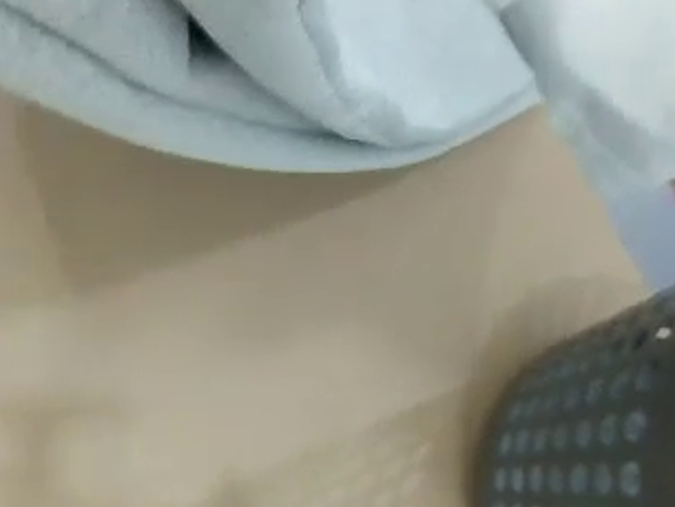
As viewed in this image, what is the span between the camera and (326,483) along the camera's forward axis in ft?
1.421

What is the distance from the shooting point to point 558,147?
54.6cm

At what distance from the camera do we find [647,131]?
22.13 inches

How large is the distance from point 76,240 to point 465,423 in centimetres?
25.1

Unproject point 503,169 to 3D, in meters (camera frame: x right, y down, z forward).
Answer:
(0.110, -0.057, 0.525)

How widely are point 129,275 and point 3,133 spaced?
0.108m

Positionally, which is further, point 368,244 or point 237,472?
point 368,244

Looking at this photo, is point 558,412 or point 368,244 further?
point 368,244

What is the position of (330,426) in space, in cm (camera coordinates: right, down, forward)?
(-0.4, 9.7, 44.2)

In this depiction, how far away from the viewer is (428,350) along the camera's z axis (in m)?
0.474

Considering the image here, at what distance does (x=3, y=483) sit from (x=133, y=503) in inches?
2.75

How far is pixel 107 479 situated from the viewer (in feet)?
1.287

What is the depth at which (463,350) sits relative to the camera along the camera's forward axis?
483 millimetres

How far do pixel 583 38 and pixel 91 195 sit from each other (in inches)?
13.60

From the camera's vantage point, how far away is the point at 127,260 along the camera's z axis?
42.3 cm

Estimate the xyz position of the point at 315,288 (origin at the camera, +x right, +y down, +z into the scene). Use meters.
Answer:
(-0.013, 0.020, 0.458)

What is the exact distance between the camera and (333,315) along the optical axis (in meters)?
0.458

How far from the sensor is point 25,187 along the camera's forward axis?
413mm

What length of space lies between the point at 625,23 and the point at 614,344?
252 mm

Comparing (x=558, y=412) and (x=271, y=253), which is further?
(x=271, y=253)

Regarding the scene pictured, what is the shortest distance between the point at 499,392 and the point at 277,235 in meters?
0.167
